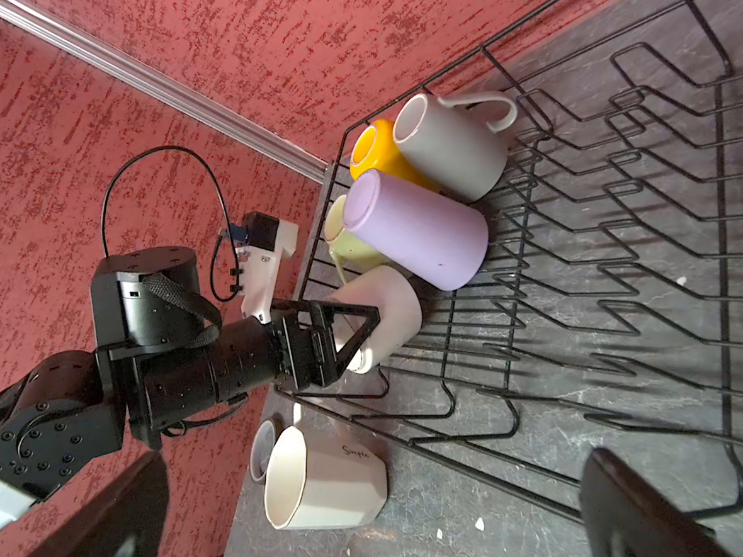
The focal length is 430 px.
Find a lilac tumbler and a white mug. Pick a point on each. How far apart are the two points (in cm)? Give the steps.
Lilac tumbler: at (419, 226), depth ~ 38.4 cm
White mug: at (453, 148), depth ~ 41.2 cm
Difference in the image plane ~ 8.0 cm
Depth difference = 41.2 - 38.4 = 2.8 cm
Straight-line distance = sqrt(difference in the image plane**2 + depth difference**2) = sqrt(8.0**2 + 2.8**2) = 8.5 cm
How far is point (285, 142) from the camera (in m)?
0.91
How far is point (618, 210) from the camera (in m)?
0.35
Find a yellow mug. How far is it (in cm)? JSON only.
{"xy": [377, 153], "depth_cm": 47.7}
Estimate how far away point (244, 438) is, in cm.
81.1
